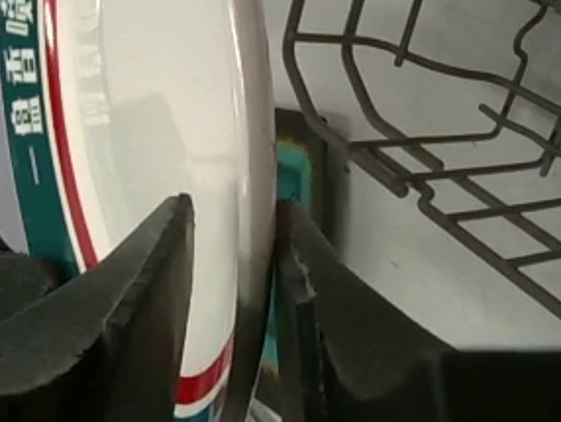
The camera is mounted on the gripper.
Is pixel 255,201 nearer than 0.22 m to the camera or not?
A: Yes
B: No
A
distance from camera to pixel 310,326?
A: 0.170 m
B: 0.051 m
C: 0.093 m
C
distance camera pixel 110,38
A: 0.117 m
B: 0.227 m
B
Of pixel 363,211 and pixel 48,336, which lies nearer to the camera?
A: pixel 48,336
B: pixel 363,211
A
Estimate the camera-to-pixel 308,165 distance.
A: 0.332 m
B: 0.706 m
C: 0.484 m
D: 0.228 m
C
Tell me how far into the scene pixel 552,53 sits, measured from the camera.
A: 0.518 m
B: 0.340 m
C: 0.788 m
B
